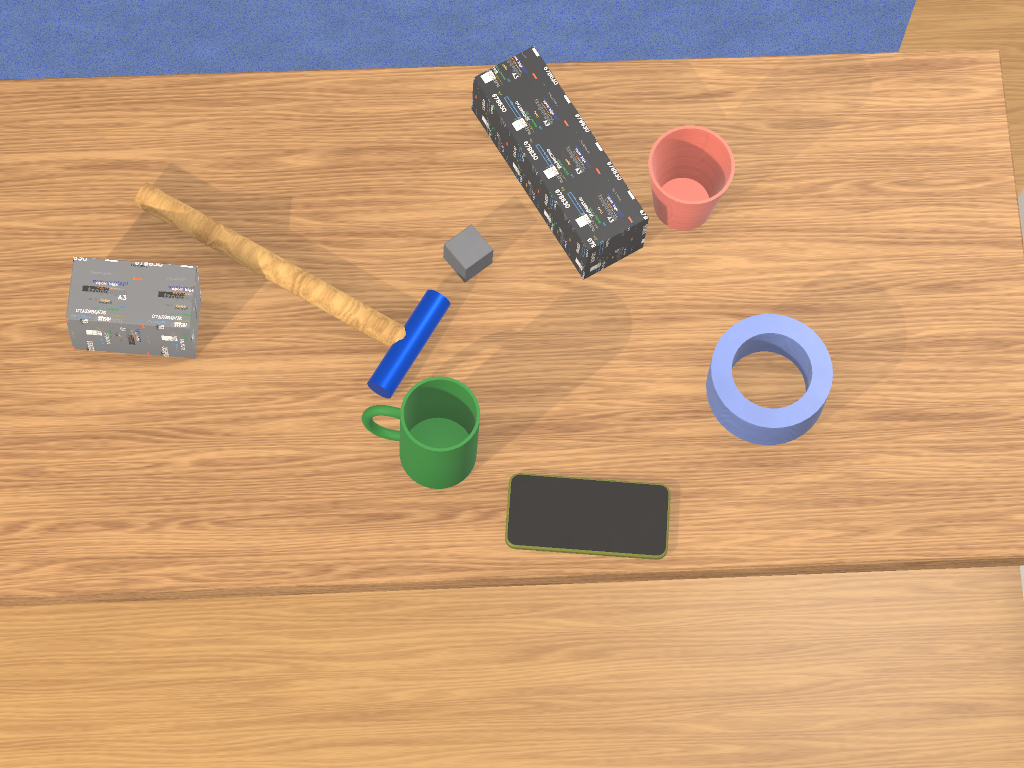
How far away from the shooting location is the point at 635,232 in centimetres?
297.9

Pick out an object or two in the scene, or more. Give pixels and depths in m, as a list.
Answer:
- cup [689, 175]: 3.049 m
- box [559, 162]: 2.980 m

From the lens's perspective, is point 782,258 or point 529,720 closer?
point 782,258

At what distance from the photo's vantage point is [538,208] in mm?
3034

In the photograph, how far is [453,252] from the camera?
2984 millimetres

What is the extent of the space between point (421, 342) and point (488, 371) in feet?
0.231

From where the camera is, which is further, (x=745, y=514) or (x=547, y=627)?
(x=547, y=627)

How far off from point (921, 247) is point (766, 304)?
0.165m

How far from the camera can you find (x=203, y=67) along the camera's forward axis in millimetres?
3665

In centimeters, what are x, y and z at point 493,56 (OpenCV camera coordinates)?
(-2.2, -38.5, 367.9)

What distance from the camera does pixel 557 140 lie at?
2.988 metres

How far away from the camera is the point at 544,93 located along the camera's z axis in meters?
3.006

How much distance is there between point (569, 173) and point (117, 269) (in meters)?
0.437

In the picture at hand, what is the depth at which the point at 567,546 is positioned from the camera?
291.1cm

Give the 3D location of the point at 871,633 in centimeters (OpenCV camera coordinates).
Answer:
(40.5, 28.1, 352.9)

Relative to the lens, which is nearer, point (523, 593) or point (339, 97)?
point (339, 97)

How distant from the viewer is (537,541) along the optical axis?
2911 millimetres

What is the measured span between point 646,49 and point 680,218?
72.4 cm
